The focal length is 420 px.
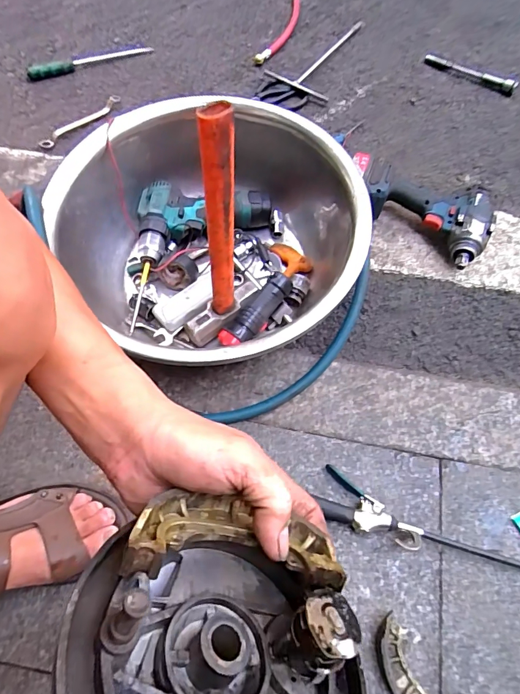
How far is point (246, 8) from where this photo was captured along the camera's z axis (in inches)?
40.09

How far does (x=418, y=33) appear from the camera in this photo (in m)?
0.948

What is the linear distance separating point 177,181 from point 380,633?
2.165 feet

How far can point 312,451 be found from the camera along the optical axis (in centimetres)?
54.3

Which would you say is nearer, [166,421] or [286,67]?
[166,421]

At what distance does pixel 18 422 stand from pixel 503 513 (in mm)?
623

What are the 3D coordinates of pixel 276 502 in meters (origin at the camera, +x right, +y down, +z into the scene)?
(0.009, 0.084, 0.225)

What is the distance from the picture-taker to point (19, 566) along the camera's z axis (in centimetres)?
41.6

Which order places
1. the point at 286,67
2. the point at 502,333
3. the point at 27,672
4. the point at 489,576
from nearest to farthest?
1. the point at 27,672
2. the point at 489,576
3. the point at 502,333
4. the point at 286,67

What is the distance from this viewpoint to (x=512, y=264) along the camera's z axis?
0.662 m

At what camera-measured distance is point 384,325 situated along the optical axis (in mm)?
626

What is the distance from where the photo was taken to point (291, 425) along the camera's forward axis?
1.832 feet

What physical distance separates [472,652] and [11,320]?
1.806 feet

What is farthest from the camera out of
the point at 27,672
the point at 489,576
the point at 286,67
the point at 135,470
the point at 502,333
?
the point at 286,67

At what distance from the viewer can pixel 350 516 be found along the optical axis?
0.492 m

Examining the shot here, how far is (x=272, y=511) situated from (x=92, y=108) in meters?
0.884

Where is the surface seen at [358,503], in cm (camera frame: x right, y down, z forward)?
(12.0, 19.1, 50.9)

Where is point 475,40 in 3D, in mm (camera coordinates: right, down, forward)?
(481, -683, 931)

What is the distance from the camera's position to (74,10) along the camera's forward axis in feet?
3.245

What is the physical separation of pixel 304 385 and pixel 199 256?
0.268 m

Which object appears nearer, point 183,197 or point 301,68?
point 183,197

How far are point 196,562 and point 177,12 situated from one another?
3.863ft

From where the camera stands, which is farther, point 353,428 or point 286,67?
point 286,67
